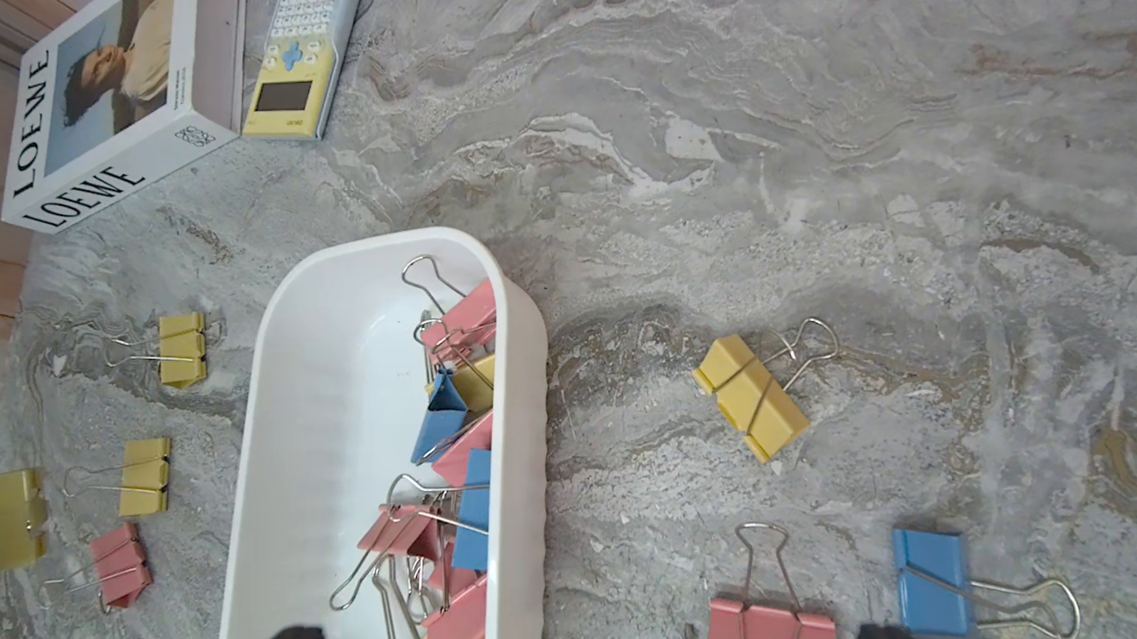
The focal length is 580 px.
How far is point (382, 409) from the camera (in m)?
0.360
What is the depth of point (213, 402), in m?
0.431
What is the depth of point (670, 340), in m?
0.295
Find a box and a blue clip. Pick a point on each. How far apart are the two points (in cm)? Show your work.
Box: at (131, 81), depth: about 49.0 cm
Blue clip: at (923, 551), depth: about 22.5 cm
Gap across the image: about 59.0 cm
Depth gap = 49.0 - 22.5 = 26.5 cm
Total distance = sqrt(gap across the image^2 + depth gap^2) = sqrt(59.0^2 + 26.5^2) = 64.7 cm
